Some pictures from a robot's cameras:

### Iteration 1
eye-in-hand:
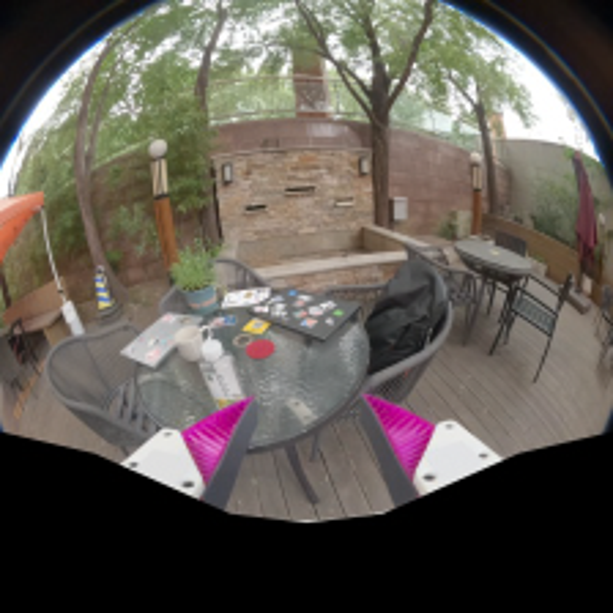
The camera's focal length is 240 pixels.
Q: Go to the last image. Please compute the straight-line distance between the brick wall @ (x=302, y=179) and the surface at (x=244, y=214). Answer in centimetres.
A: approx. 104 centimeters
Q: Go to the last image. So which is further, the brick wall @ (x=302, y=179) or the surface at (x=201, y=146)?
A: the brick wall @ (x=302, y=179)

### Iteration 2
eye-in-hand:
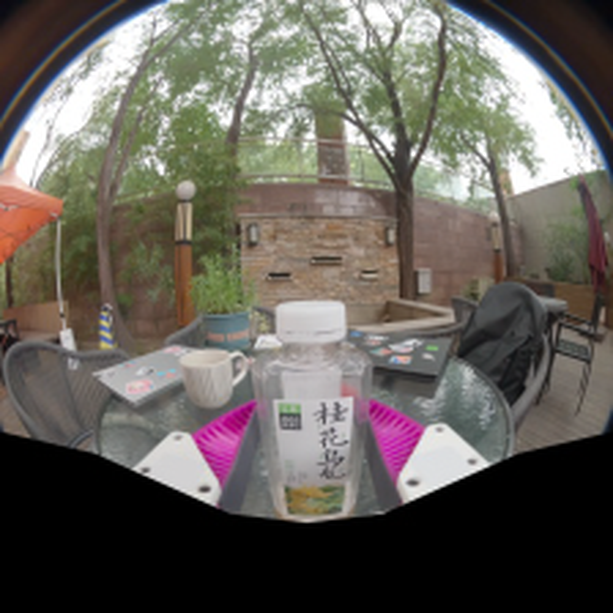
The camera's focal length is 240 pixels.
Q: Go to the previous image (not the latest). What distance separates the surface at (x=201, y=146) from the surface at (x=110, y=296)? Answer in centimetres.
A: approx. 245 centimeters
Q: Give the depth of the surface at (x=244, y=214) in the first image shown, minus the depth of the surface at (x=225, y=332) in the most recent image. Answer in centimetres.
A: 276 centimeters
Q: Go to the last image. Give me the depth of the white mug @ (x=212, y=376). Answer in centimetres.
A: approx. 34 centimeters
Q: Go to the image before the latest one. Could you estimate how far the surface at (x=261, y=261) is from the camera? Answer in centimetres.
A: approx. 371 centimeters
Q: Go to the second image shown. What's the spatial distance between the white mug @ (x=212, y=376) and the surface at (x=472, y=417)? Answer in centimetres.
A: approx. 41 centimeters
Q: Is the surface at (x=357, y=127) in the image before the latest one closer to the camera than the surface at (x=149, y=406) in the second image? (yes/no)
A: no
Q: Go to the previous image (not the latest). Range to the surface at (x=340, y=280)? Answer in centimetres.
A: approx. 230 centimeters
